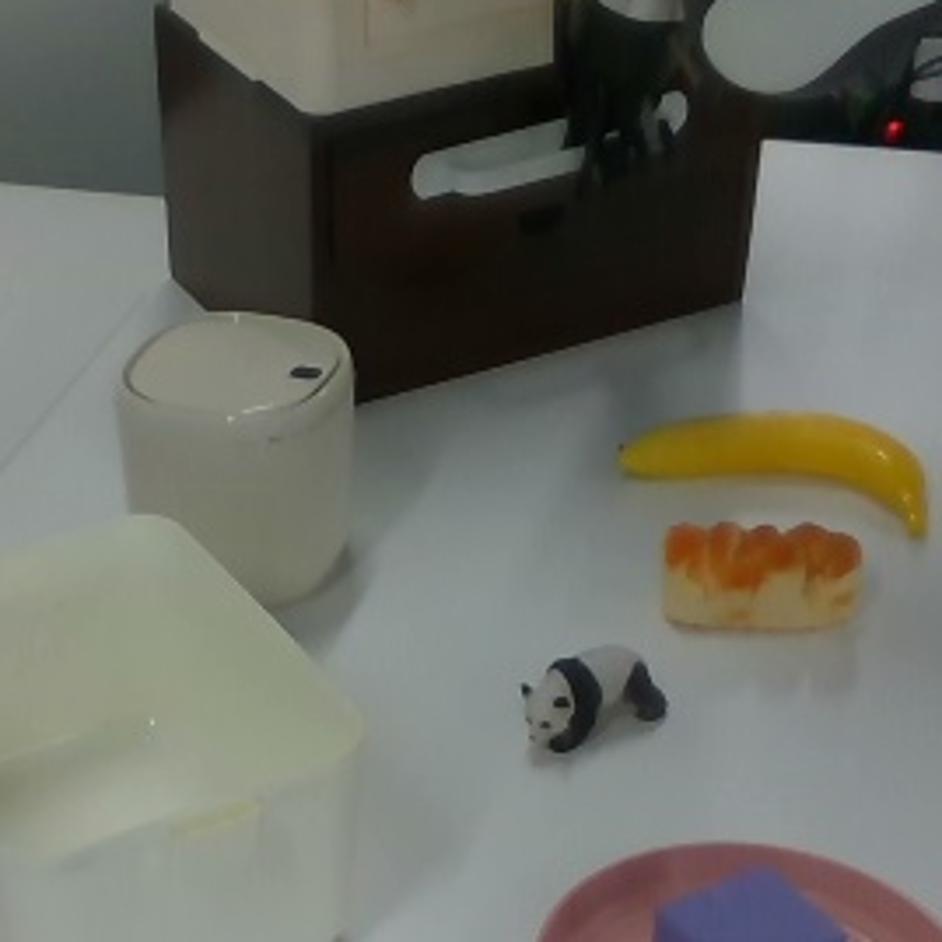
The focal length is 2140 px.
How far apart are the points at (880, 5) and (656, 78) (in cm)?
24.5
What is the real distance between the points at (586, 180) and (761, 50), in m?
0.311
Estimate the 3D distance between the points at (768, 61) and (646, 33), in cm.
17.0
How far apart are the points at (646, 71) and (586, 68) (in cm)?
6.3
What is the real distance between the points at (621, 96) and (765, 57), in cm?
22.3
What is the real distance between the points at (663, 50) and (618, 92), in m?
0.052
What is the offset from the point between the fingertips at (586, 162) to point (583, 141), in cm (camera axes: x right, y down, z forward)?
-0.3, -1.3, -0.2
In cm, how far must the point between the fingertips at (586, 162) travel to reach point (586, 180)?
2.3
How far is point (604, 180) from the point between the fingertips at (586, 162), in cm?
2.6
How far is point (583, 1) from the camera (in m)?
1.262
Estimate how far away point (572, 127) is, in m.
1.391
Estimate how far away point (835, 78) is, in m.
1.099
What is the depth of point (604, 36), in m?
1.259
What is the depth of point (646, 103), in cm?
129.9
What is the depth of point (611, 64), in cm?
127.4
